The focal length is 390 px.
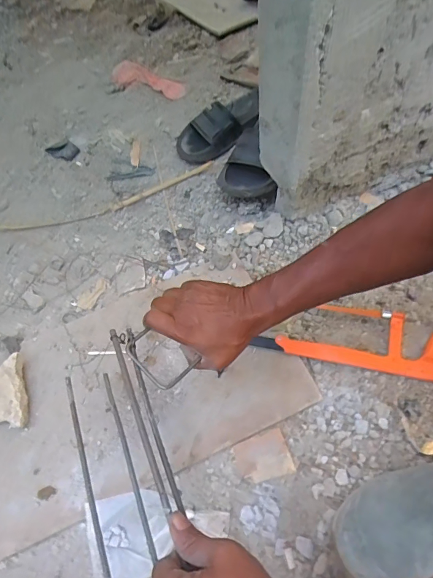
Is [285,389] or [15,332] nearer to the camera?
[285,389]

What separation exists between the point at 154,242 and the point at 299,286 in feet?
1.458

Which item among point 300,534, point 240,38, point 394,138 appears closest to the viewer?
point 300,534

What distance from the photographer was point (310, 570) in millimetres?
471

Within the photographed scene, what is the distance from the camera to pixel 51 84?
1064 millimetres

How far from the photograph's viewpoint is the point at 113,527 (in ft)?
1.732

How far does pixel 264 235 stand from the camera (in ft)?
2.451

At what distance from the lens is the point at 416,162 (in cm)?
72.3

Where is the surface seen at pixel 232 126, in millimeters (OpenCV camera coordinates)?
(34, -356, 851)

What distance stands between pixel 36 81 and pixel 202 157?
58.8 cm

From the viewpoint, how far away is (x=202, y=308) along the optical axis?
0.447 m

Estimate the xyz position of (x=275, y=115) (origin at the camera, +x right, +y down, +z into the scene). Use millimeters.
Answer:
(86, -256, 570)

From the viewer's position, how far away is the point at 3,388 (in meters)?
0.615

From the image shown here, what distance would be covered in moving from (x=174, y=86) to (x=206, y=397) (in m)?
0.827

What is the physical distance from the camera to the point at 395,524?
1.452 ft

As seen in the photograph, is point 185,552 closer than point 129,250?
Yes

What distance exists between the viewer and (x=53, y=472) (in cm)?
56.7

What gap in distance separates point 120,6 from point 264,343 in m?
1.259

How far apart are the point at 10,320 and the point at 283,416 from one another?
1.703 feet

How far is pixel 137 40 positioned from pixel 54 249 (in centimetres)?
74.9

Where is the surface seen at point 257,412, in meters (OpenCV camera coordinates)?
(0.062, 0.184, 0.579)

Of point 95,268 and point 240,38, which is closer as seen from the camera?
point 95,268

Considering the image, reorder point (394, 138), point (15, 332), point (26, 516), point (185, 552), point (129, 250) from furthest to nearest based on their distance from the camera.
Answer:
1. point (129, 250)
2. point (15, 332)
3. point (394, 138)
4. point (26, 516)
5. point (185, 552)
